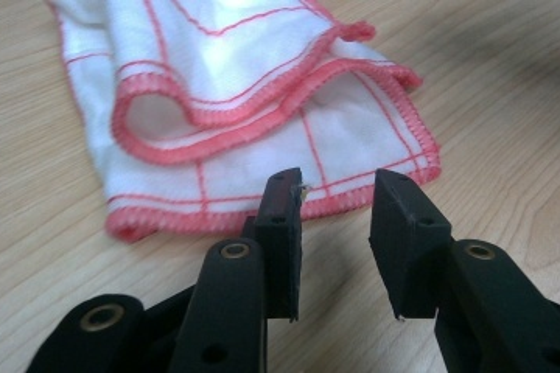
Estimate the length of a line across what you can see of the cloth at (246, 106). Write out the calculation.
Physical size ≈ 12.9 cm
Endpoints: (84, 121), (405, 92)
Apparent size = √((405 - 84)² + (121 - 92)²) = 322 px
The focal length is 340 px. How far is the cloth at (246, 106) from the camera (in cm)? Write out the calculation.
Depth = focal length × physical size / apparent size = 340 × 12.9 / 322 = 13.6 cm
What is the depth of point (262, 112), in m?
0.123
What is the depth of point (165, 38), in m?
0.104
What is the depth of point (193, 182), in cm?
11.8
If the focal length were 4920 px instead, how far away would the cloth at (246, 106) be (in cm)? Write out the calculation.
Depth = focal length × physical size / apparent size = 4920 × 12.9 / 322 = 197.1 cm
